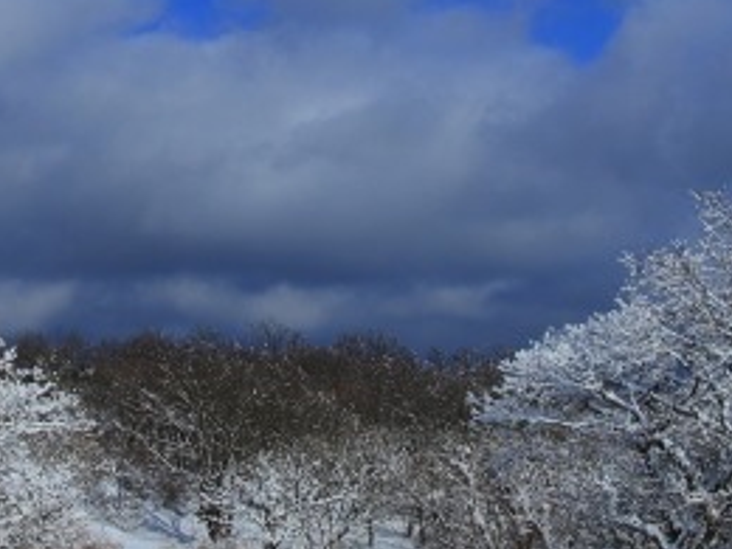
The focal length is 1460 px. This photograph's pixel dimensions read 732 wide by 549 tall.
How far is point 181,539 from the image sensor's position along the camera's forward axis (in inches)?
3057

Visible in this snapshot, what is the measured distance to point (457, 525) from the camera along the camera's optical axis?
6749cm

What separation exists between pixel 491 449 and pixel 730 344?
35641 mm

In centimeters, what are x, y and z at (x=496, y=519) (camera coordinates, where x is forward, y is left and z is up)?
(6600, -582, -1098)

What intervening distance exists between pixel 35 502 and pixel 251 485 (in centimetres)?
2445

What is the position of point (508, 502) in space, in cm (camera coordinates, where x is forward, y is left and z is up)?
(6145, -588, -952)

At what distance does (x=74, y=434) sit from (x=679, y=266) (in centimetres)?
4377

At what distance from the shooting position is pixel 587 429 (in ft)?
100

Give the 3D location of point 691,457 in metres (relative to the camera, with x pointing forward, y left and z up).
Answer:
(29.02, -6.30, -3.57)

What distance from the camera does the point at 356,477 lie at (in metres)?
73.5

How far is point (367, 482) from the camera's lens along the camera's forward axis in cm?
7585

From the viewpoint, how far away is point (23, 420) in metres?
32.9

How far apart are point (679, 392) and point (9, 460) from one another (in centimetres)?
1560

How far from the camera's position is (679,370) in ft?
99.4

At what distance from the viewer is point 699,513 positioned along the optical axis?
93.0ft

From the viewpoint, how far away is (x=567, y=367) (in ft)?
102

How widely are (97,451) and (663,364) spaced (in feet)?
161
